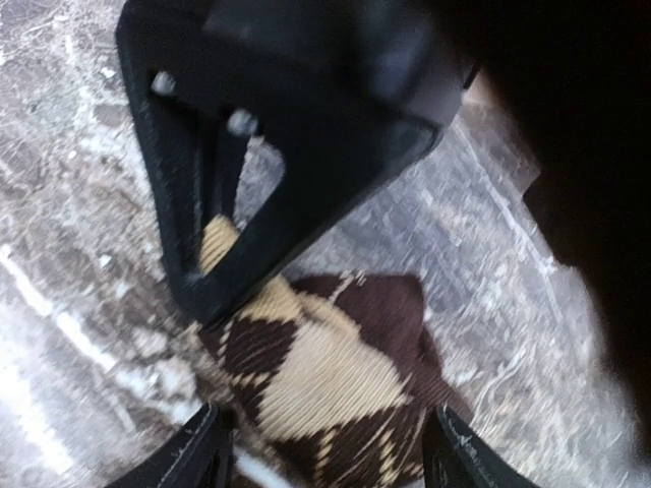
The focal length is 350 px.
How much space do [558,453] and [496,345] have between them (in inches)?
4.29

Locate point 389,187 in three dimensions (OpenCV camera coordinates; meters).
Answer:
(0.032, -0.025, 0.150)

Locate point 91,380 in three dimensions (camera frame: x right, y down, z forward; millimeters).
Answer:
(-63, 38, 78)

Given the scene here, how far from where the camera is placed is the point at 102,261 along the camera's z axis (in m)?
0.089

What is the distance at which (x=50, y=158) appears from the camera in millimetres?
89

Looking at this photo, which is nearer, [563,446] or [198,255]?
[198,255]

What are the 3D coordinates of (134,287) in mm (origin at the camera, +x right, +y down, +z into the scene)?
(-53, 12, 92)

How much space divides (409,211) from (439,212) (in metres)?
0.021

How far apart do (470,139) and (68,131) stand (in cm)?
21.2

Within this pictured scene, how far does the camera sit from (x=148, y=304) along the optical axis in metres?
0.092

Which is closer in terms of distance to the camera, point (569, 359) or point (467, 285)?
point (467, 285)

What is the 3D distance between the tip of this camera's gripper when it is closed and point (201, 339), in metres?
0.030

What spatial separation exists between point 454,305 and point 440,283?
0.041ft

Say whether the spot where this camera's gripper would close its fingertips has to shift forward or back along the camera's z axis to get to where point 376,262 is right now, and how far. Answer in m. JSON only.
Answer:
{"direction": "forward", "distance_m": 0.054}

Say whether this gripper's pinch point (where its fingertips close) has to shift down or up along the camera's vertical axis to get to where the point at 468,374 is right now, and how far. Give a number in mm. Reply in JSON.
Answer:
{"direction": "down", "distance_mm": 29}

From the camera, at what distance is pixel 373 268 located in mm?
132

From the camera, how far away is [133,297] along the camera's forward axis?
0.298 ft

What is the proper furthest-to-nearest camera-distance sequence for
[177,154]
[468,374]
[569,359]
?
[569,359], [468,374], [177,154]

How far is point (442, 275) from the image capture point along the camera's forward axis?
151 mm

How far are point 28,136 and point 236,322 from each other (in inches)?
3.77

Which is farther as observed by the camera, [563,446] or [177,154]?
[563,446]

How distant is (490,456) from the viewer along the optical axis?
4.3 centimetres

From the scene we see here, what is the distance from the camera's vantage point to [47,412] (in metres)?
0.069

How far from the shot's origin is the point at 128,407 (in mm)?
81

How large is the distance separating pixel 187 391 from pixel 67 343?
0.156 ft

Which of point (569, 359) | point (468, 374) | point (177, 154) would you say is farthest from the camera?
point (569, 359)

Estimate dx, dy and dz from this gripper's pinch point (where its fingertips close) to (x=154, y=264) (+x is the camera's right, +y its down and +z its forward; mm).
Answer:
(-49, -24, 16)
